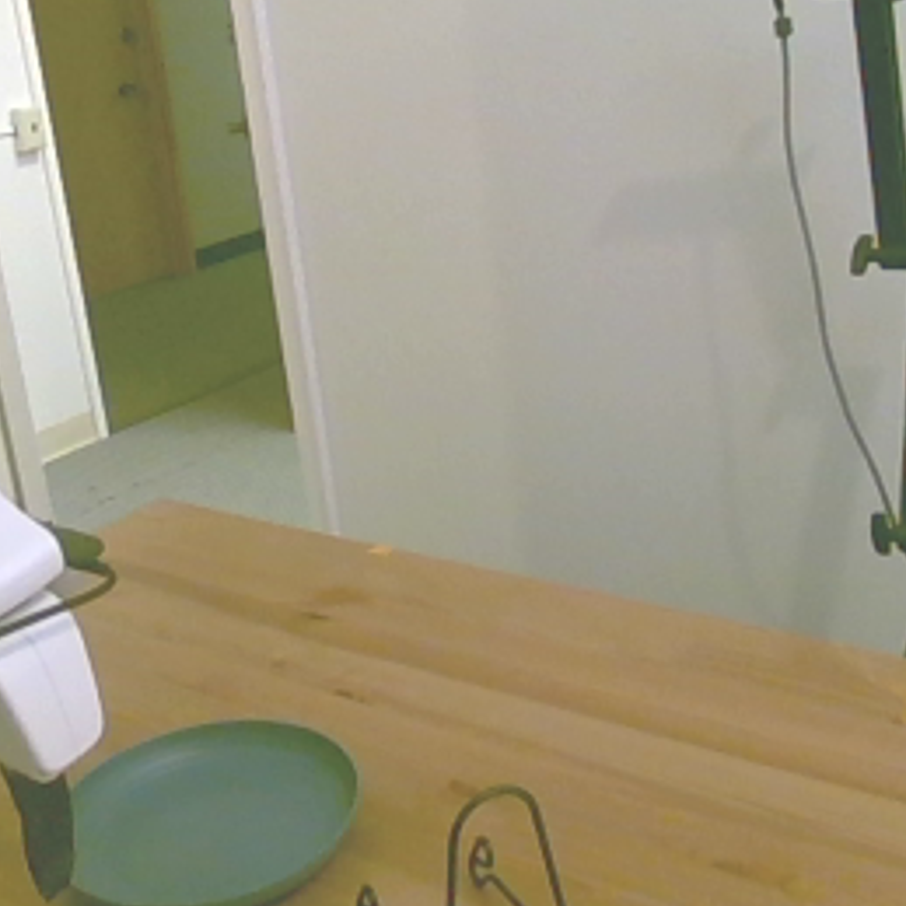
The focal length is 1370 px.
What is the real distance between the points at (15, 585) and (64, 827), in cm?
15.6
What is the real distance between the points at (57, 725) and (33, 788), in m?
0.065
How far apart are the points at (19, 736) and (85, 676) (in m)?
0.037
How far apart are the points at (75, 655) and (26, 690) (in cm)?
2.8
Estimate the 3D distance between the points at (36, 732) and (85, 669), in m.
0.034
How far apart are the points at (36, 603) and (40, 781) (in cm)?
10.3
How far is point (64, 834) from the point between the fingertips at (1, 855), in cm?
6.1
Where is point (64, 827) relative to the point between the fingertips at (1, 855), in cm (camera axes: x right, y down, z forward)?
4.1, -2.8, -3.9
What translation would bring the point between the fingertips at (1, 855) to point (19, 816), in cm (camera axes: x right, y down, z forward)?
2.4, -4.0, -5.8
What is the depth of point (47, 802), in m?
0.655
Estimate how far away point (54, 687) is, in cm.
59.7
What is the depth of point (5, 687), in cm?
58.2
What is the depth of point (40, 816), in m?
0.654
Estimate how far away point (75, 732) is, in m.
0.606
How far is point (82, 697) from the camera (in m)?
0.609
